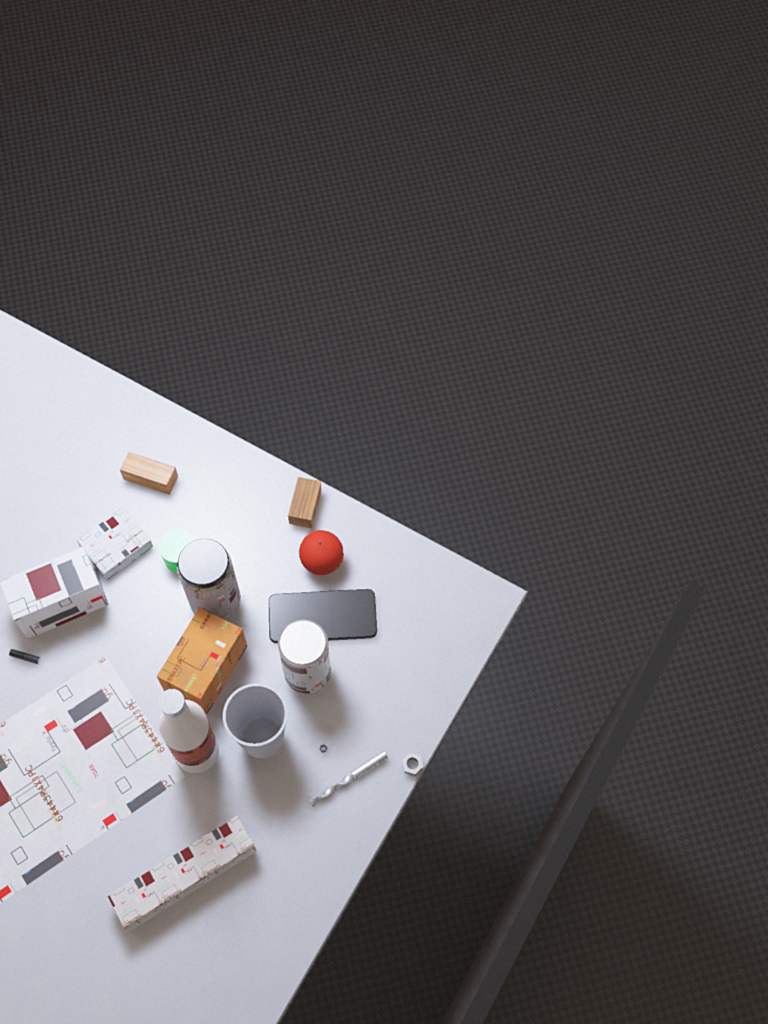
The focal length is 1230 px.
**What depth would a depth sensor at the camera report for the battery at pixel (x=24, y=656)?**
From the lens, the battery at pixel (x=24, y=656) is about 171 cm away.

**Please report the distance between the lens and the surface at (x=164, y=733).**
The camera is separated from the surface at (x=164, y=733) by 152 cm.

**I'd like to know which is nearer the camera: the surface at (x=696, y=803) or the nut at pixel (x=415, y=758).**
When the surface at (x=696, y=803) and the nut at pixel (x=415, y=758) are compared by distance to the camera, the closer is the nut at pixel (x=415, y=758).

